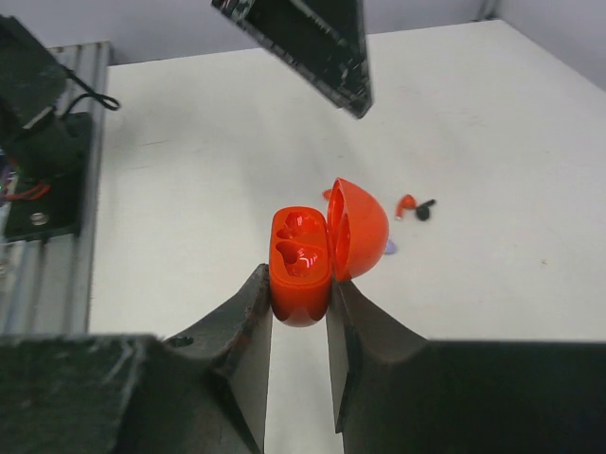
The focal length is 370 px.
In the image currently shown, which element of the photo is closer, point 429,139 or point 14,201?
point 14,201

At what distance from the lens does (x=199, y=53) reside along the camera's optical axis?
0.655 meters

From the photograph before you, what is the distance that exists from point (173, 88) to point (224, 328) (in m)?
0.518

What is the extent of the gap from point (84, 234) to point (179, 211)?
9.3cm

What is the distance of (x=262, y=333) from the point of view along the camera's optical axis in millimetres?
100

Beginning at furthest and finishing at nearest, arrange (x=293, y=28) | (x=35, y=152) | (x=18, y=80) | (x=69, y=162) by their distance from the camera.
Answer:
(x=69, y=162) → (x=35, y=152) → (x=18, y=80) → (x=293, y=28)

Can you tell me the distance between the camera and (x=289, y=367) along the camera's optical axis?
0.930ft

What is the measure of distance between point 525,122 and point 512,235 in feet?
0.678

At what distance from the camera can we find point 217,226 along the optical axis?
0.368 meters

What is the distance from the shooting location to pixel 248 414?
7.7cm

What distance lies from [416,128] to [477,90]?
14.3 cm

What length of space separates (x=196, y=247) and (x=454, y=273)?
24.2cm

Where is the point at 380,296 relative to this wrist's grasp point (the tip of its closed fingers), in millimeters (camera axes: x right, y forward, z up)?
(68, 173, -41)

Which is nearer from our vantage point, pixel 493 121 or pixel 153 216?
pixel 153 216

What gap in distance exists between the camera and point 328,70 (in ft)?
0.607

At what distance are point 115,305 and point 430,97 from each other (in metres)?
0.467

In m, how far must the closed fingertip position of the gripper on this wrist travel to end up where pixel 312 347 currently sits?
0.164

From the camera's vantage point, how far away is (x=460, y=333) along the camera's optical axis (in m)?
0.302

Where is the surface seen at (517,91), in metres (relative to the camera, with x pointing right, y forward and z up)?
(0.309, 0.530, 0.201)

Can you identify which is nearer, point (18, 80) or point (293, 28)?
point (293, 28)

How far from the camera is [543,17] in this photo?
0.624 metres

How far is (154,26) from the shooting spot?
1.975 feet

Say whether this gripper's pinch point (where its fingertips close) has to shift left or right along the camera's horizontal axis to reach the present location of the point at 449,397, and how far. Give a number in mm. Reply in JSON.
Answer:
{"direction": "right", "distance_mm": 16}

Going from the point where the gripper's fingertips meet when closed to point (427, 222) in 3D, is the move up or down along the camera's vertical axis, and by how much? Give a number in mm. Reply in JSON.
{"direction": "up", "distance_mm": 25}

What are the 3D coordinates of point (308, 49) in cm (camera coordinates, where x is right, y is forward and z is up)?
(0.2, 17.9, 8.8)

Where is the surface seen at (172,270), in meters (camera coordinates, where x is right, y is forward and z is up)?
(-0.120, 0.336, -0.037)

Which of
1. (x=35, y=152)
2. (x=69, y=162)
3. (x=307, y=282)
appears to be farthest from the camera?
(x=69, y=162)
